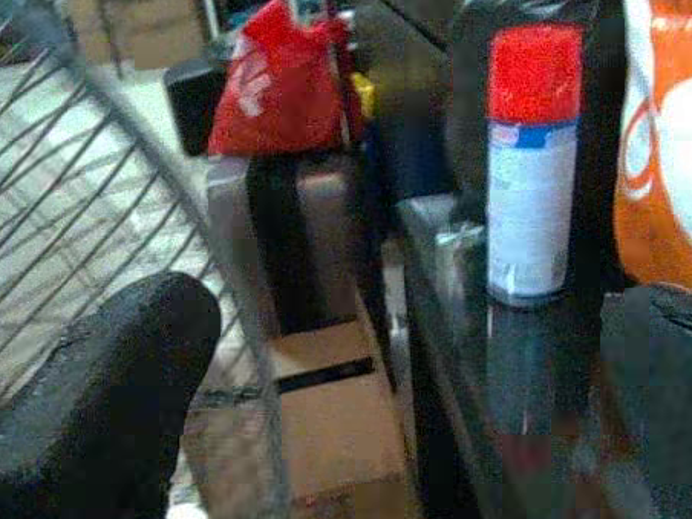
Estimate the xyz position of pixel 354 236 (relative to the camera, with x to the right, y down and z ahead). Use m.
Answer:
(0.013, -0.035, 0.976)

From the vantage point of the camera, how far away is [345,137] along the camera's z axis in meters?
0.983

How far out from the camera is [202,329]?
0.322 ft

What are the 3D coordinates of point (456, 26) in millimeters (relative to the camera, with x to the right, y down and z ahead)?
(90, -188, 503)

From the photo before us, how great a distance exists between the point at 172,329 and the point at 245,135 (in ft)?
3.009

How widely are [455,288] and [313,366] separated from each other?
18.51 inches

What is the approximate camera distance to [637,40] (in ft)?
1.146

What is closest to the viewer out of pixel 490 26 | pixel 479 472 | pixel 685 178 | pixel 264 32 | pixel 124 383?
pixel 124 383

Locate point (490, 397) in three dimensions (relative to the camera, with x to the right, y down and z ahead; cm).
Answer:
(9.2, 8.8, 39.6)

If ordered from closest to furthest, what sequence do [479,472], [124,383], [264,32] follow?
[124,383] → [479,472] → [264,32]

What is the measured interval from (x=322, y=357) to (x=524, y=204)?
574mm

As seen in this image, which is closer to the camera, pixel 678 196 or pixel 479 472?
pixel 678 196

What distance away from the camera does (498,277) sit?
0.462m

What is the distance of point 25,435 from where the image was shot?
64mm

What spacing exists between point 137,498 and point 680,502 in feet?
0.221

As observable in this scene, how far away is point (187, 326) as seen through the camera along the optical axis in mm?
93

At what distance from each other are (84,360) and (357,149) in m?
0.941

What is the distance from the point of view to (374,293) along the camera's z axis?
101.9cm

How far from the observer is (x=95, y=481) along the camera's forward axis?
0.067m

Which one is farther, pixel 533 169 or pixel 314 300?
pixel 314 300

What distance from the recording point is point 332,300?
3.356ft

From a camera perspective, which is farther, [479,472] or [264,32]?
[264,32]

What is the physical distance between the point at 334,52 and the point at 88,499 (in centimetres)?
93.8
